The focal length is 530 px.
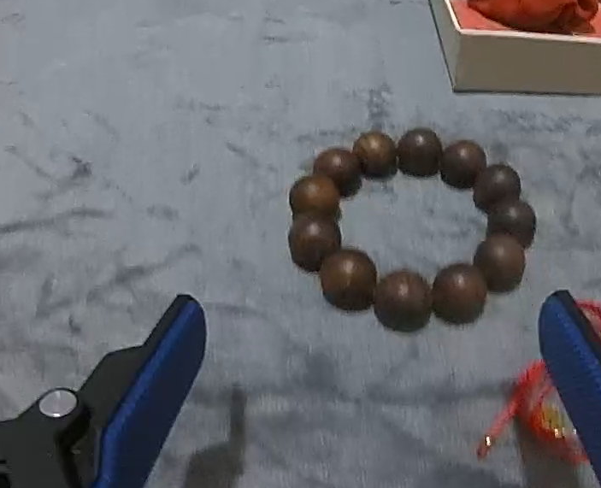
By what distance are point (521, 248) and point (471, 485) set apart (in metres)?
0.086

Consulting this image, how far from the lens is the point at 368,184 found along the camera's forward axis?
0.219 m

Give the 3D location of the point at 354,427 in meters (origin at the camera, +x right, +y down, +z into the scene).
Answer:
(0.015, 0.056, 0.153)

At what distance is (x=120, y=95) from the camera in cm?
27.8

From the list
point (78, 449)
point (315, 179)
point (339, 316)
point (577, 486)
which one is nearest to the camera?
point (78, 449)

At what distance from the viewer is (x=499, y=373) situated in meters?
0.158

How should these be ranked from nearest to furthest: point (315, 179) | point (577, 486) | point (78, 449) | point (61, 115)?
point (78, 449), point (577, 486), point (315, 179), point (61, 115)

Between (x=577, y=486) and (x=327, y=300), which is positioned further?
(x=327, y=300)

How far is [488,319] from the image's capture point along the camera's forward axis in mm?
171

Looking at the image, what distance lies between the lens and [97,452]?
0.075m

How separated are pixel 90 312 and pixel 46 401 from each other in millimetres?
111

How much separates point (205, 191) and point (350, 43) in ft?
0.455

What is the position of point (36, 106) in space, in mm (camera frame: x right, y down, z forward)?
(-160, -74, 278)

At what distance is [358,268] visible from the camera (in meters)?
0.175

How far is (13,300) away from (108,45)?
0.200 m

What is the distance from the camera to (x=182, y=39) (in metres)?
0.315

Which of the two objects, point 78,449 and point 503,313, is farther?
point 503,313

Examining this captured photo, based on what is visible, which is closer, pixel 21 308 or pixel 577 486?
pixel 577 486

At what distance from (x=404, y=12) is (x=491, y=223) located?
7.59 inches

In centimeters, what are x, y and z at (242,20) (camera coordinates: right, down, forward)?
(-4.2, -14.6, 32.6)

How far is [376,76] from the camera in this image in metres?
0.268

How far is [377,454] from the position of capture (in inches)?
5.78

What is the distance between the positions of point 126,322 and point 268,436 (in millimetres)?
67
